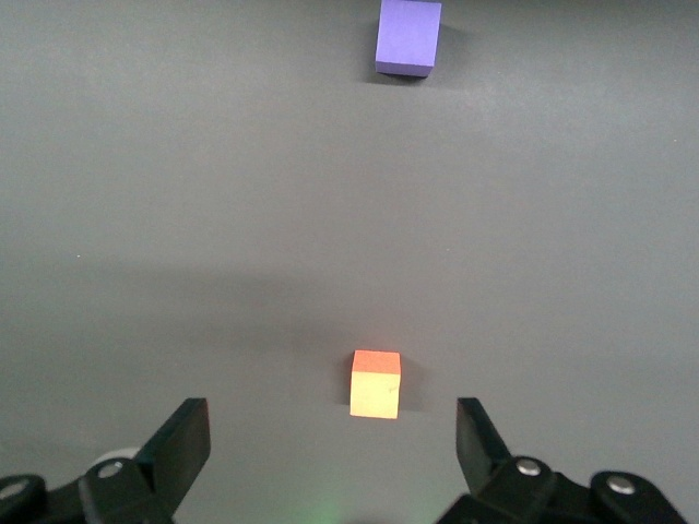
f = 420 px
purple block (x, y):
x=409, y=38
sensor-to-orange block distance:
52cm.
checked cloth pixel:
Not in view.
